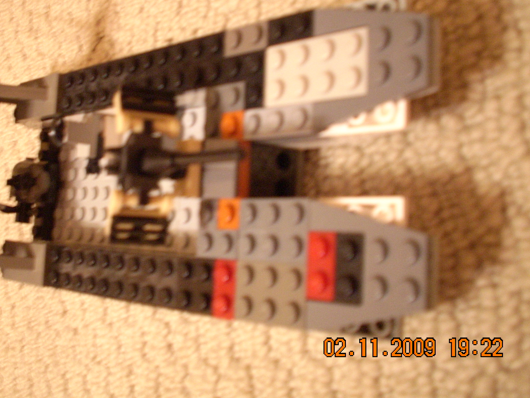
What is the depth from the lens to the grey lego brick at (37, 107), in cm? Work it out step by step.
Opposite edges: (37, 78), (37, 127)
Actual size parallel to the image plane ≈ 2.0 cm
Size in pixels = 127 - 78 = 49 px
Focal length ≈ 700 px
Depth = focal length × actual size / size in pixels = 700 × 2.0 / 49 = 28.6 cm
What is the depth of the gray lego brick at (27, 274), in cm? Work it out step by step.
Opposite edges: (1, 268), (44, 268)
Actual size parallel to the image plane ≈ 1.7 cm
Size in pixels = 44 - 1 = 43 px
Depth = focal length × actual size / size in pixels = 700 × 1.7 / 43 = 27.7 cm
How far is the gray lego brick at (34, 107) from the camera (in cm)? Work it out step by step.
Opposite edges: (37, 78), (37, 127)
Actual size parallel to the image plane ≈ 1.9 cm
Size in pixels = 127 - 78 = 49 px
Depth = focal length × actual size / size in pixels = 700 × 1.9 / 49 = 27.1 cm
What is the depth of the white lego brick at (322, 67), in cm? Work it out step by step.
Opposite edges: (264, 74), (368, 60)
Actual size parallel to the image plane ≈ 2.6 cm
Size in pixels = √((368 - 264)² + (74 - 60)²) = 105 px
Depth = focal length × actual size / size in pixels = 700 × 2.6 / 105 = 17.3 cm
